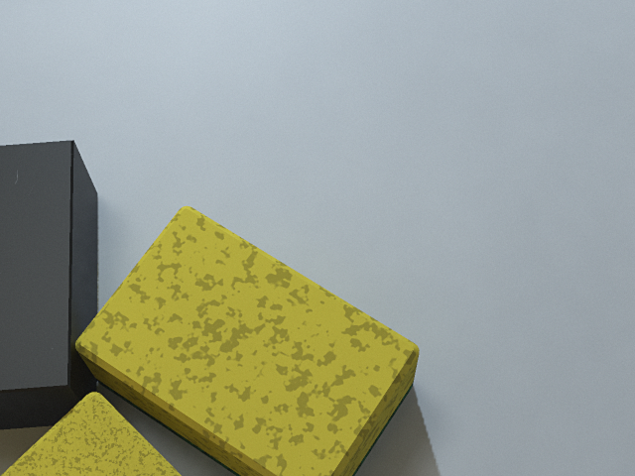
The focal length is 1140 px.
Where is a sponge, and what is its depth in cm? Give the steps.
Location: (247, 356)
Opposite edges: (125, 279), (375, 442)
Apparent size = √((375 − 125)² + (442 − 279)²) = 298 px
Real size ≈ 9.9 cm
Distance from the camera = focal length × real size ÷ apparent size = 1140 × 9.9 ÷ 298 = 37.9 cm
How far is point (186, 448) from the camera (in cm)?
39.3
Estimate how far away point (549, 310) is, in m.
0.41
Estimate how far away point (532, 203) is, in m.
0.43
